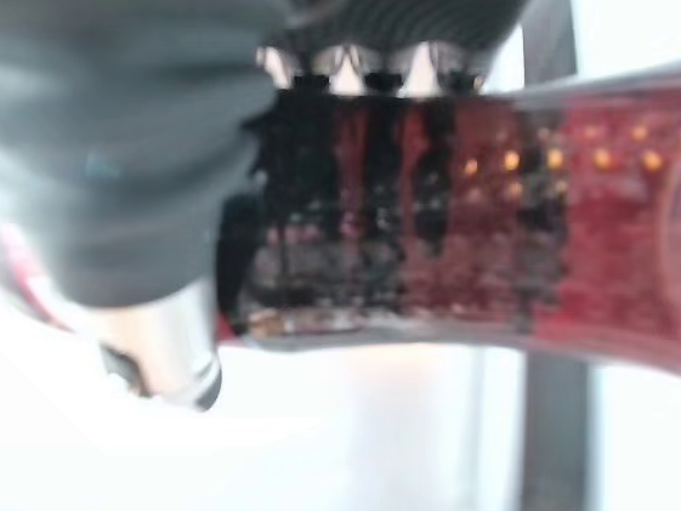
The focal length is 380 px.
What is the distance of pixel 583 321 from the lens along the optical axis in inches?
3.37

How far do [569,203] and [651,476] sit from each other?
261mm

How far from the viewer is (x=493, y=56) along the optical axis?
83 mm

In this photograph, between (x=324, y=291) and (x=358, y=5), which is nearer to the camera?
(x=358, y=5)

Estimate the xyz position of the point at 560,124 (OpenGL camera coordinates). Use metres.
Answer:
(0.045, 0.027, -0.082)

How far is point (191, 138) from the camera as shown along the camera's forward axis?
0.053m

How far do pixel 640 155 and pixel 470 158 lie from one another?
0.031 metres

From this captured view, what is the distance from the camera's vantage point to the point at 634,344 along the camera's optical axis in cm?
8.5

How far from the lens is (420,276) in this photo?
0.293 feet

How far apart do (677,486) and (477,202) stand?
0.868ft

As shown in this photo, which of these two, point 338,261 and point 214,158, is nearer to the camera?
point 214,158

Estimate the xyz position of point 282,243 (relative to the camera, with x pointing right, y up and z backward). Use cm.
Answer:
(-1.4, 0.3, -9.1)

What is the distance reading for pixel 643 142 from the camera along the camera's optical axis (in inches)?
3.06

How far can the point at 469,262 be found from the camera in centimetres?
8.7

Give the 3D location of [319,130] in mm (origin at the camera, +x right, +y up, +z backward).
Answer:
(-5, 28, -88)

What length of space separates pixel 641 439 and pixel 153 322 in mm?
310

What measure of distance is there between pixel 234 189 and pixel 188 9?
2.6 centimetres

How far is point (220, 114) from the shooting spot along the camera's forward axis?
5.4cm

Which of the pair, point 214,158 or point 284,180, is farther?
point 284,180

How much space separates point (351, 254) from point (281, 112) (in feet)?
0.116

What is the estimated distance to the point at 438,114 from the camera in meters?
0.087
